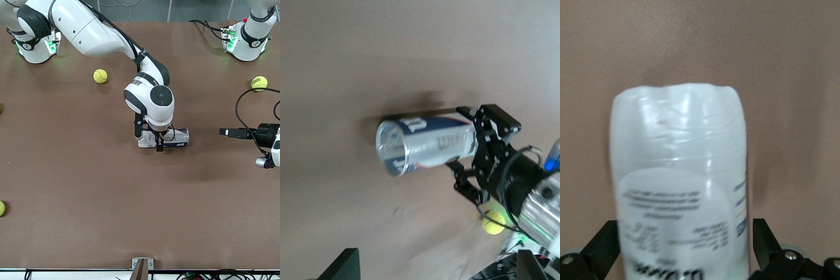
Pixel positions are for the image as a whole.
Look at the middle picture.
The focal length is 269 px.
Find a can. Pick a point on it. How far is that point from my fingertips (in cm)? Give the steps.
Where the fingertips would meet: pixel (438, 264), depth ≈ 16.4 cm
Can: pixel (424, 144), depth ≈ 35.2 cm
Ahead = object depth - fingertip depth = 35.2 - 16.4 = 18.8 cm
Right of the fingertips ≈ -2.9 cm
Down from the fingertips ≈ -8.7 cm
Straight-line distance = sqrt(ahead^2 + right^2 + down^2) = sqrt(18.8^2 + (-2.9)^2 + (-8.7)^2) = 20.9 cm
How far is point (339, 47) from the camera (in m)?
0.284
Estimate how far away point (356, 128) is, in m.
0.349
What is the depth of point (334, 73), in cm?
29.4
